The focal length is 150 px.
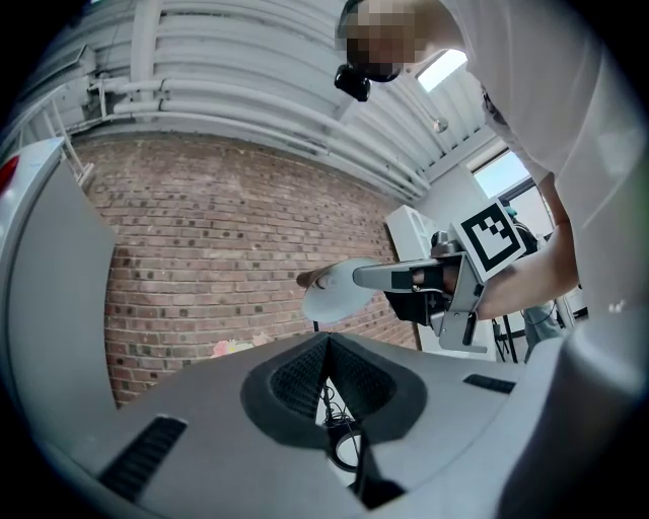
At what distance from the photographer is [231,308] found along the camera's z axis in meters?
0.672

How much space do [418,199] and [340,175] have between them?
169.4 centimetres

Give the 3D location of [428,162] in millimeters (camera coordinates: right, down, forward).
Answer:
(1778, -1646, 2143)

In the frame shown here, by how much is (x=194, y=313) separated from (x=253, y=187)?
89.1 cm

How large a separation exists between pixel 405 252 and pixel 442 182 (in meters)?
1.837

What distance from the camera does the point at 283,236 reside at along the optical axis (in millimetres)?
980

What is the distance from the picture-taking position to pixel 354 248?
1.292m

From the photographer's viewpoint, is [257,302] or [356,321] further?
[356,321]

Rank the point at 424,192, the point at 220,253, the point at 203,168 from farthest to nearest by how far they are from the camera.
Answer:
the point at 424,192, the point at 203,168, the point at 220,253

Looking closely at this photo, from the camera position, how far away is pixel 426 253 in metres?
1.324

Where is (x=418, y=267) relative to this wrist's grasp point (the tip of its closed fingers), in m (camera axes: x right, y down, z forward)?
(0.091, -0.042, 0.040)

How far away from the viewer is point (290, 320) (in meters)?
0.804

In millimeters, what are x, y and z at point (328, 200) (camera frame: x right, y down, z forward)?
(13, -520, 1359)

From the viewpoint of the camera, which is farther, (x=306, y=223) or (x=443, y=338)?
(x=306, y=223)

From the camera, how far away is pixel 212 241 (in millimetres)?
729

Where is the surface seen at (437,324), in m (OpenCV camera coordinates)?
(0.122, 0.076, 0.139)

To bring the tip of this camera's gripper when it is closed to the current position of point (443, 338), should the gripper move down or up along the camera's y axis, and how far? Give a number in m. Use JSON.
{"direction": "down", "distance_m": 0.035}

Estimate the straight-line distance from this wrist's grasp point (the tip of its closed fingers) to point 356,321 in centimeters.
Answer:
101.7

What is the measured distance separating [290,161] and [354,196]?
30.10 inches

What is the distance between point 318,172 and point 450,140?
2.308m

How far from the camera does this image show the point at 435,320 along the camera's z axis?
14.2 cm

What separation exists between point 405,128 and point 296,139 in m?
1.494

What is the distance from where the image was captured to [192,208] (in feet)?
2.350

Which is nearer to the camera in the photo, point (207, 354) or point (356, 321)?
point (207, 354)

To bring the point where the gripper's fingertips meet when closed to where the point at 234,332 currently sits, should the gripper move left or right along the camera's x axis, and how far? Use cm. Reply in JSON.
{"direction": "left", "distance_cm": 45.5}

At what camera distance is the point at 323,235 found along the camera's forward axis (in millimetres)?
1164

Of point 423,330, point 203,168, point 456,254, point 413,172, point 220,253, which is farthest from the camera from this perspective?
point 413,172
